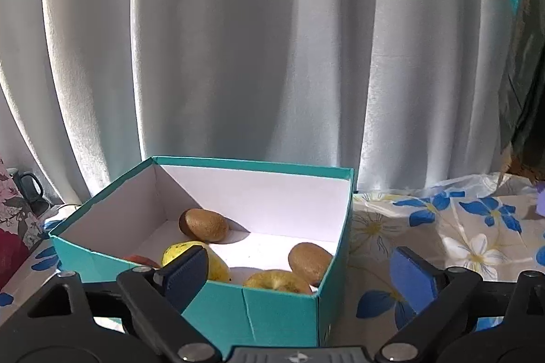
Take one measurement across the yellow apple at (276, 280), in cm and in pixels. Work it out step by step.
Physical span: about 5.7 cm
Endpoints: (249, 277), (308, 284)
Span in the image = sqrt((308 - 249)^2 + (284 - 277)^2) = 59 px
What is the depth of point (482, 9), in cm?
41.3
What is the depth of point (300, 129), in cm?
52.2
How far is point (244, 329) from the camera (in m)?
0.25
